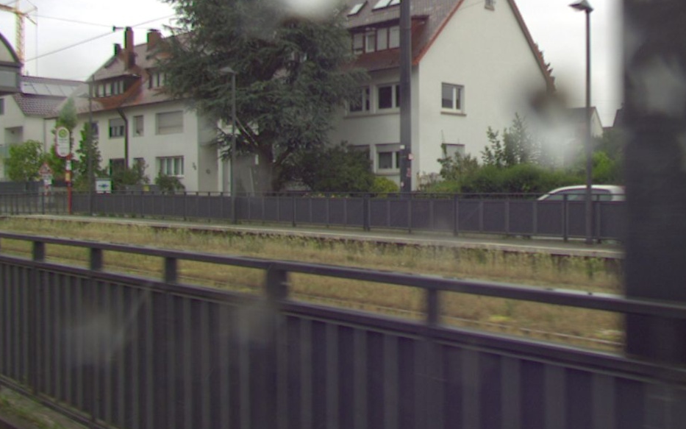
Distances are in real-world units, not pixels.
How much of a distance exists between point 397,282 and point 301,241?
6.00 meters

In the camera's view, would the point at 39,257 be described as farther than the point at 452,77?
No

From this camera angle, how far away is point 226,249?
58.8ft

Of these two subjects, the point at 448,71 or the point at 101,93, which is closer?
the point at 448,71

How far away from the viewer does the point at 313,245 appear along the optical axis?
15.8 meters

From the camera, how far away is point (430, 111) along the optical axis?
107 feet

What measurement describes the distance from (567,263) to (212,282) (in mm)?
5604

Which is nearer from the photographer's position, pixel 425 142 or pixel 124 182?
pixel 425 142

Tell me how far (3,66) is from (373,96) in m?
26.6

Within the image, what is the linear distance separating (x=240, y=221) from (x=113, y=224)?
16.8 ft

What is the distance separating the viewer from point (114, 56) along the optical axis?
206 ft

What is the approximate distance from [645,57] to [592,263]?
9949mm

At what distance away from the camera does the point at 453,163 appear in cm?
2829

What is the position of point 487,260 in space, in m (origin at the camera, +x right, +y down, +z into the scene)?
(2.49, 0.77, 12.40)

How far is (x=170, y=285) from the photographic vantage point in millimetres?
11672

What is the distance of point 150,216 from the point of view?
87.3 ft

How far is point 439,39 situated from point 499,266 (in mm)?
22809

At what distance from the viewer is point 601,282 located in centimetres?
1033

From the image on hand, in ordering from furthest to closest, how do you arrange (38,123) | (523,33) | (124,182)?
(38,123)
(124,182)
(523,33)

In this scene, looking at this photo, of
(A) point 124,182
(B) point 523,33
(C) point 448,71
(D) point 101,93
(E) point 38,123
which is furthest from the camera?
(E) point 38,123

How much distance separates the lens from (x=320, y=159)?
34.2 meters

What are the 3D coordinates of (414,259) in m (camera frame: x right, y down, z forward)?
(1.36, 0.82, 13.85)

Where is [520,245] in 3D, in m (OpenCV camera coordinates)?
(3.30, 0.56, 13.35)
